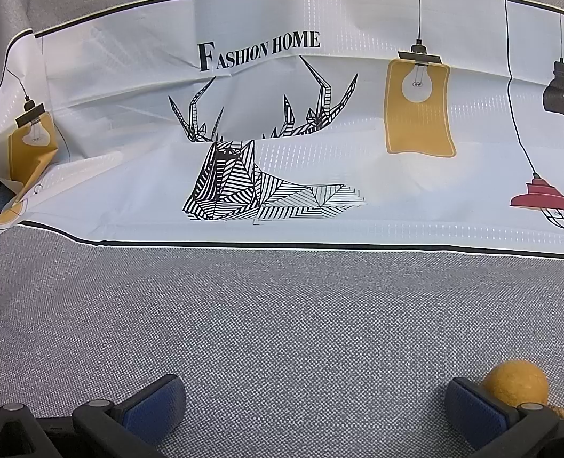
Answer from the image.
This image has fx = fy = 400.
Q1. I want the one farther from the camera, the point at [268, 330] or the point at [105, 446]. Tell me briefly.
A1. The point at [268, 330] is more distant.

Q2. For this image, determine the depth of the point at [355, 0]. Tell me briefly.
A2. That's 317 mm.

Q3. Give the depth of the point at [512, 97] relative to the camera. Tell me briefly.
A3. Maybe 336 mm.

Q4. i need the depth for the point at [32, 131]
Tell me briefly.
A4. Roughly 326 mm from the viewpoint.

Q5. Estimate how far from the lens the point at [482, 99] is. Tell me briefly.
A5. The point at [482, 99] sits about 339 mm away.

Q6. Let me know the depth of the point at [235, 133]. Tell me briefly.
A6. About 356 mm.

